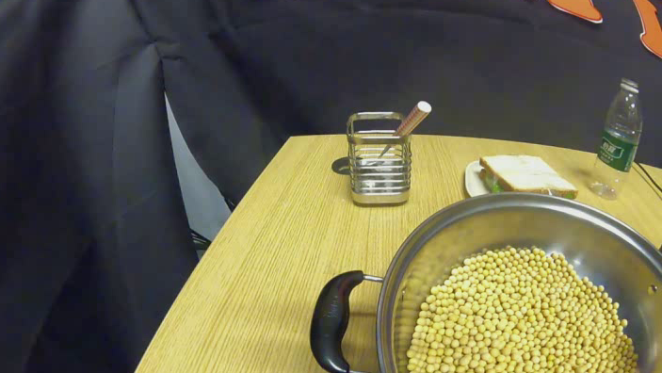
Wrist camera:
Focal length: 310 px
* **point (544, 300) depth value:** 7.0 inches
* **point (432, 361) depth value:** 5.9 inches
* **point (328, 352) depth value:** 4.9 inches
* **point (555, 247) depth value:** 8.4 inches
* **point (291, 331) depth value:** 7.9 inches
